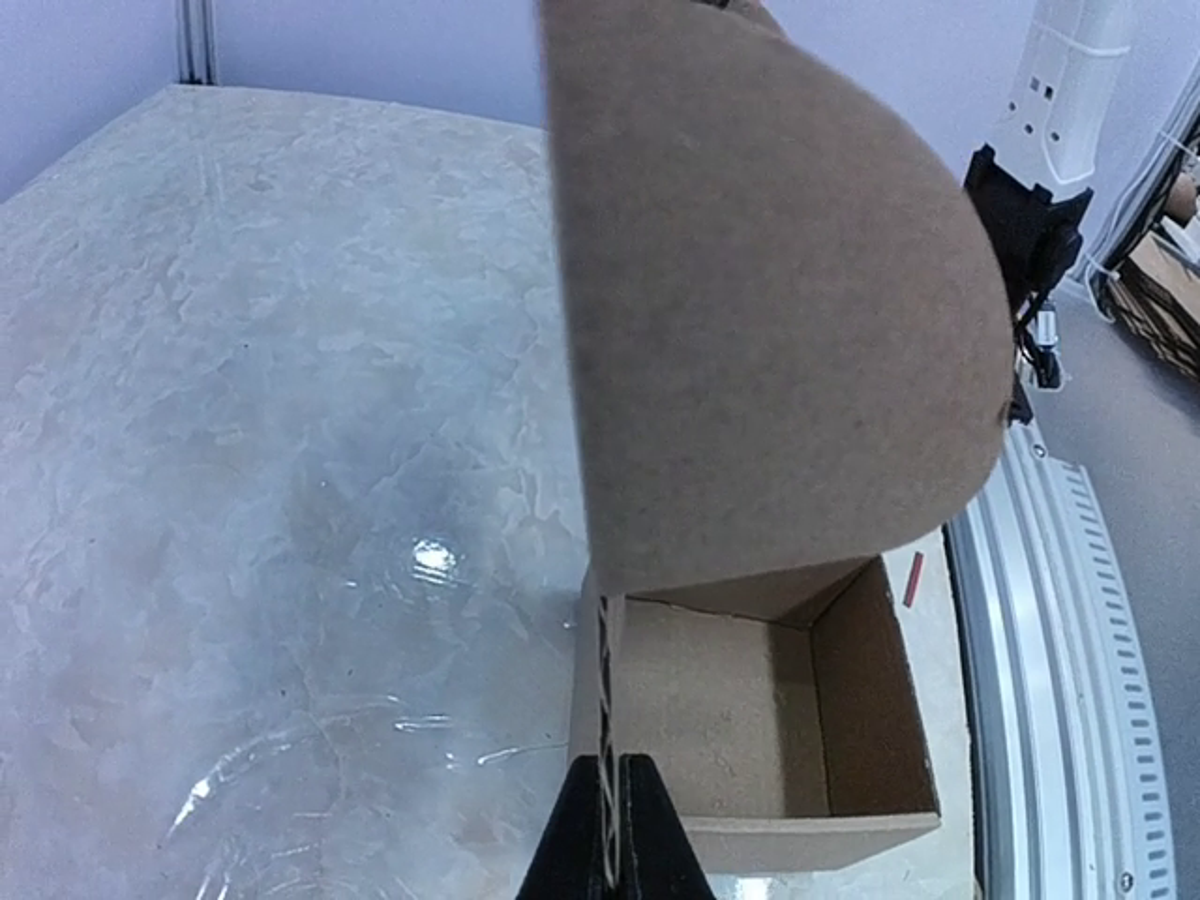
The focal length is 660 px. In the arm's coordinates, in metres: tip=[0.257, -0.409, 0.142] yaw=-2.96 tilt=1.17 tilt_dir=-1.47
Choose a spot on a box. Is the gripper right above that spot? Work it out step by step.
Box: pixel (764, 685)
Where the gripper would land: (538, 857)
Error right in the image ≈ 0.087 m
Error up in the image ≈ 0.066 m
Image right, in the arm's axes = (cos(yaw), sin(yaw)) = (cos(-2.96), sin(-2.96)) = (-0.984, -0.181)
Image up, in the arm's axes = (-sin(yaw), cos(yaw)) = (0.181, -0.984)
Move = error right × image right + error up × image up = 0.087 × (-0.984, -0.181) + 0.066 × (0.181, -0.984) = (-0.074, -0.081) m
Target = tip + move = (0.257, -0.409) + (-0.074, -0.081) = (0.183, -0.490) m
Length of the move = √((-0.074)² + (-0.081)²) = 0.110 m
Lined up (within 0.02 m)? 0.110 ≥ 0.02, so no
